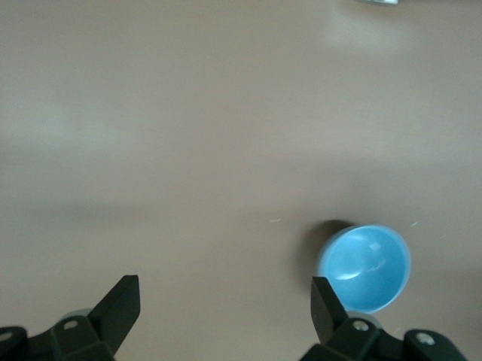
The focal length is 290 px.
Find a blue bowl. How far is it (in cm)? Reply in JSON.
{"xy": [364, 261], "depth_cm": 45.2}
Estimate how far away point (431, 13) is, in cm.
43.7
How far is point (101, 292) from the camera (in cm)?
43.7
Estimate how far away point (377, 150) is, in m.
0.46
